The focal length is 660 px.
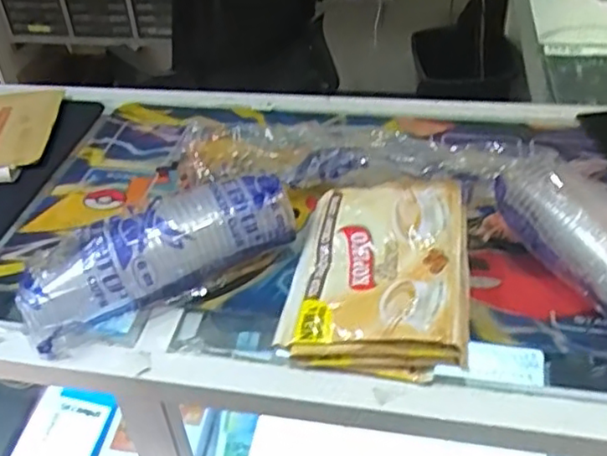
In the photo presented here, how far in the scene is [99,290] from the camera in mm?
467

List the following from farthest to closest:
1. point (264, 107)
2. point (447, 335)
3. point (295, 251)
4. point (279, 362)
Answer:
1. point (264, 107)
2. point (295, 251)
3. point (279, 362)
4. point (447, 335)

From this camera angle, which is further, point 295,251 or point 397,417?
point 295,251

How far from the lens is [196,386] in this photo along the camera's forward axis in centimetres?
45.0

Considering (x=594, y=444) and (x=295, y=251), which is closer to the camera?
(x=594, y=444)

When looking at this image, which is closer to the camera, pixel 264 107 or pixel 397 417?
pixel 397 417

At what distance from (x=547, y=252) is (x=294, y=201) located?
227 mm

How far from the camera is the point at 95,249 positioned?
47.1 centimetres

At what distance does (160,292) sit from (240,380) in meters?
0.10

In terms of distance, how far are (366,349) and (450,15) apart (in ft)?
7.13

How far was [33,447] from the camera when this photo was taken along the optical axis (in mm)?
659

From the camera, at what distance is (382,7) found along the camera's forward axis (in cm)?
232.8

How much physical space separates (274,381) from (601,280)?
0.23 m

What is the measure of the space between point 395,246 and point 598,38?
127.6 cm

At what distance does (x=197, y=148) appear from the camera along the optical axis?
645mm

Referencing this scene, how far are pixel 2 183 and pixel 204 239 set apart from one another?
289 millimetres

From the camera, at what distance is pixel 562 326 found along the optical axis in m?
0.47

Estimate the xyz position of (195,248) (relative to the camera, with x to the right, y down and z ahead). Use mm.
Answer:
(-81, 15, 486)

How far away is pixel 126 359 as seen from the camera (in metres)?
0.47

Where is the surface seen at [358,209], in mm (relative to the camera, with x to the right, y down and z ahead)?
(45, -15, 538)

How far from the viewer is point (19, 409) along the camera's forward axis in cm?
67.2

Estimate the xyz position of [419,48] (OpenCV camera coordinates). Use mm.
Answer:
(418, -646, 2373)

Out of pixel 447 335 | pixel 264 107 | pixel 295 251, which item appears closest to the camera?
pixel 447 335
